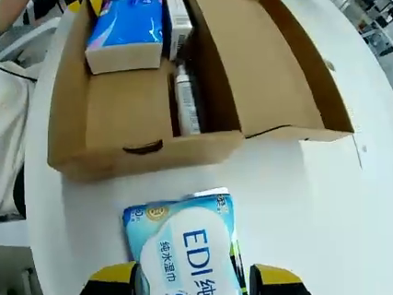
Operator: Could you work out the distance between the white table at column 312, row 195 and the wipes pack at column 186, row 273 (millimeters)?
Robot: approx. 219 millimeters
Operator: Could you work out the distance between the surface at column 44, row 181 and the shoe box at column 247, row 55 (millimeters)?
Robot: approx. 278 millimeters
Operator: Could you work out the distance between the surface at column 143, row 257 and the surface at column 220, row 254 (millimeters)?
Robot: approx. 60 millimeters
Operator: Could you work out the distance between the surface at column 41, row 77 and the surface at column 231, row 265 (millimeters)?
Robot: approx. 371 millimeters
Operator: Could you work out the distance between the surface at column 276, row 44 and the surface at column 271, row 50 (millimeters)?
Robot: approx. 29 millimeters
